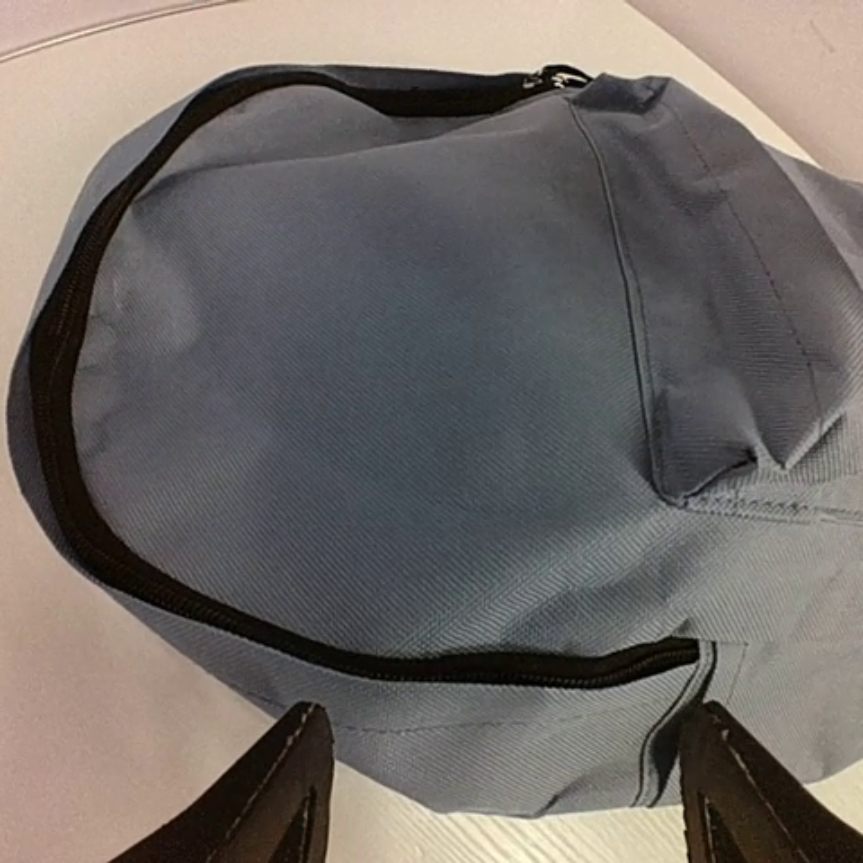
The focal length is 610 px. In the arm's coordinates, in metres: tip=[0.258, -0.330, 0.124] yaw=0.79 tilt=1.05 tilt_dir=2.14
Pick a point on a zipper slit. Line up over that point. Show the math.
Zipper slit: at (504, 669)
Going straight down, the gripper lands at: (450, 739)
Gap right in the image ≈ 0.009 m
Gap up in the image ≈ 0.016 m
Image right, in the arm's axes = (cos(yaw), sin(yaw)) = (cos(0.79), sin(0.79)) = (0.704, 0.710)
Image up, in the arm's axes = (-sin(yaw), cos(yaw)) = (-0.710, 0.704)
Move = gap right × image right + gap up × image up = 0.009 × (0.704, 0.710) + 0.016 × (-0.710, 0.704) = (-0.005, 0.018) m
Target = tip + move = (0.258, -0.330) + (-0.005, 0.018) = (0.253, -0.312) m
Distance to move = √((-0.005)² + 0.018²) = 0.019 m
Lined up before the move (within 0.02 m)? 0.019 < 0.02, so yes
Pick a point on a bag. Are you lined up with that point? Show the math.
Bag: at (455, 400)
Going straight down, the gripper lands at: (450, 739)
Gap right in the image ≈ -0.007 m
Gap up in the image ≈ 0.082 m
Image right, in the arm's axes = (cos(yaw), sin(yaw)) = (cos(0.79), sin(0.79)) = (0.704, 0.710)
Image up, in the arm's axes = (-sin(yaw), cos(yaw)) = (-0.710, 0.704)
Move = gap right × image right + gap up × image up = -0.007 × (0.704, 0.710) + 0.082 × (-0.710, 0.704) = (-0.063, 0.053) m
Target = tip + move = (0.258, -0.330) + (-0.063, 0.053) = (0.195, -0.277) m
Distance to move = √((-0.063)² + 0.053²) = 0.082 m
Lined up (within 0.02 m)? 0.082 ≥ 0.02, so no
